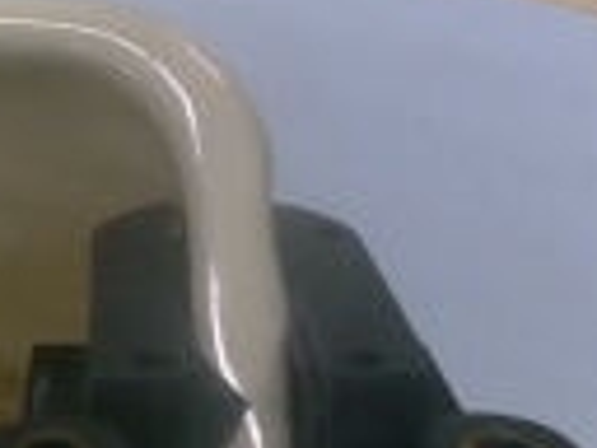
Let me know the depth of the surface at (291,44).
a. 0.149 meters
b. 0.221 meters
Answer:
b
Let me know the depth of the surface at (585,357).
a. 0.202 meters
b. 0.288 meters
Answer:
a
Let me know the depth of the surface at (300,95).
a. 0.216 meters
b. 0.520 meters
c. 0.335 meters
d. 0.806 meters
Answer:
a
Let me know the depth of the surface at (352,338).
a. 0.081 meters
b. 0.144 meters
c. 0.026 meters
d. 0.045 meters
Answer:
a
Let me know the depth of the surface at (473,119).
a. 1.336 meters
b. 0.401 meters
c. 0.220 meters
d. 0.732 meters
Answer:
c
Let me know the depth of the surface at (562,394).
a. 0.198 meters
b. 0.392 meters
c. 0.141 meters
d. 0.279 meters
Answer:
a
